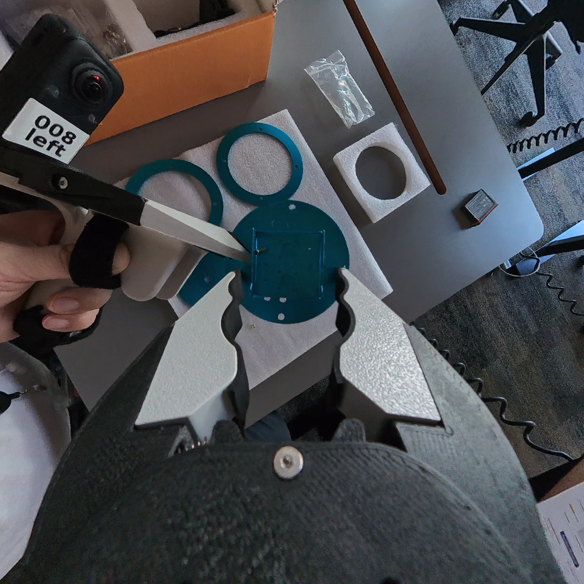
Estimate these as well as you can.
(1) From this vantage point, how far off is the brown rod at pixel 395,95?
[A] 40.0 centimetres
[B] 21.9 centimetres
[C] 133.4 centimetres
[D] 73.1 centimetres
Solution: A
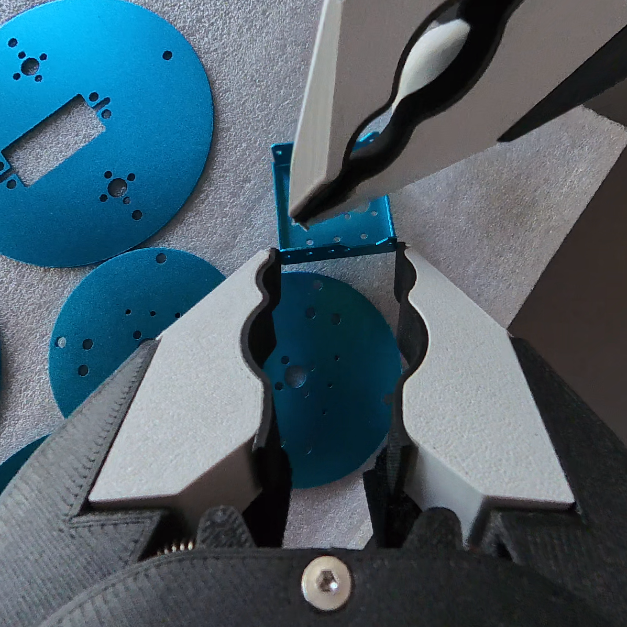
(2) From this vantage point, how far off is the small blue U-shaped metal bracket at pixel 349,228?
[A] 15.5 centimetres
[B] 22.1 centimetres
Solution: A
